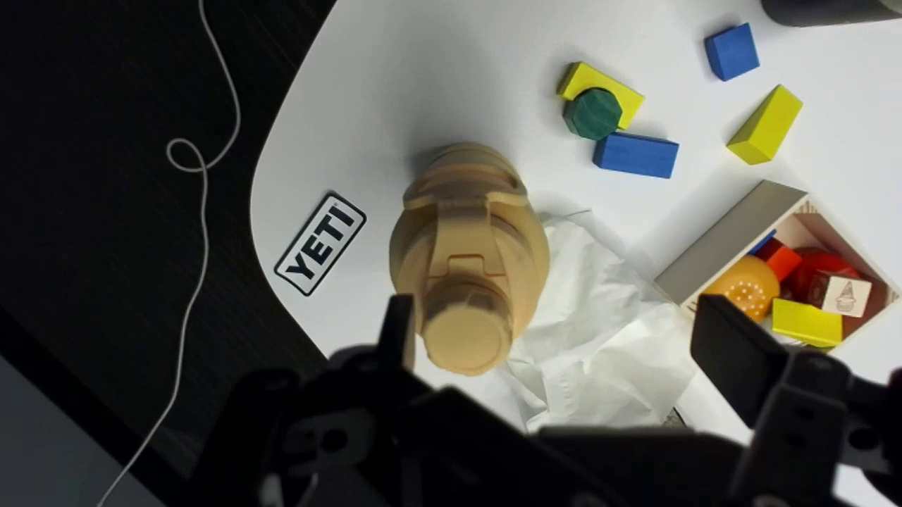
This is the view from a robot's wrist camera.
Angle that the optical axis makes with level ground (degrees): 71
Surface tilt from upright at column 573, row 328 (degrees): 60
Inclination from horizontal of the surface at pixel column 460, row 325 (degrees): 1
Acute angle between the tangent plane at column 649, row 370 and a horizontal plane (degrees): 29
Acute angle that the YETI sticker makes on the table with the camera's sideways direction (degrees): 53
